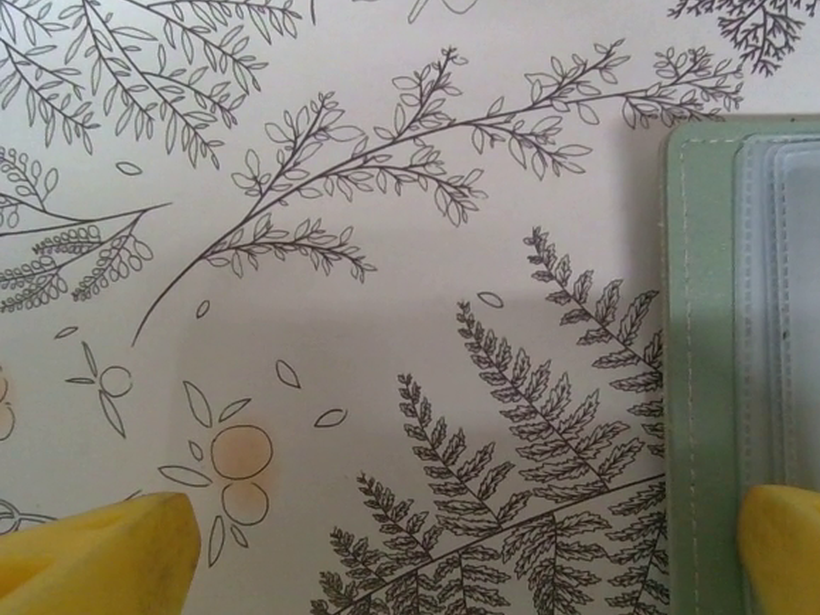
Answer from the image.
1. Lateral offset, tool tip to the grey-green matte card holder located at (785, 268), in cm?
right: 5.7
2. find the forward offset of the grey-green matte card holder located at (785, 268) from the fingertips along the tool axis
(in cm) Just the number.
2.3
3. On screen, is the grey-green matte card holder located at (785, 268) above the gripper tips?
yes
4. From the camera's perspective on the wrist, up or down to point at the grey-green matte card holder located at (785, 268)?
up
